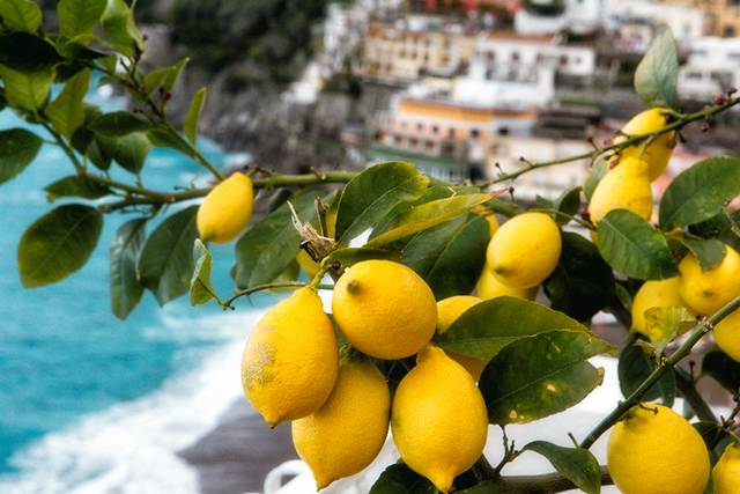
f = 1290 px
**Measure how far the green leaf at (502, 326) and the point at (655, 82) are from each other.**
47.2 cm.

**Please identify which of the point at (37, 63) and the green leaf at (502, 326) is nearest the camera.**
The green leaf at (502, 326).

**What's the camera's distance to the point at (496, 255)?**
103.0 cm.

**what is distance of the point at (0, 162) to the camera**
128.4 cm.

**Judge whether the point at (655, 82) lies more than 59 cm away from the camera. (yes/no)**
Yes.

